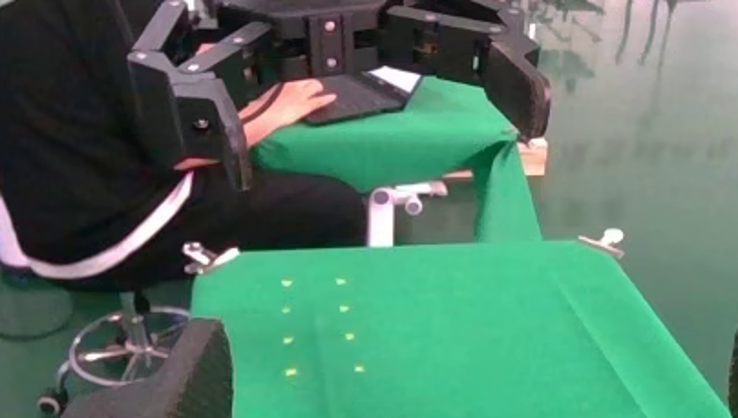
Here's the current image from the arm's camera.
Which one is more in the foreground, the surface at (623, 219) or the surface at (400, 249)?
the surface at (400, 249)
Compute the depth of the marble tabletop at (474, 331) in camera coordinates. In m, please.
I can't find the marble tabletop in this picture.
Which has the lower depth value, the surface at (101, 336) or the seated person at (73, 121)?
the seated person at (73, 121)
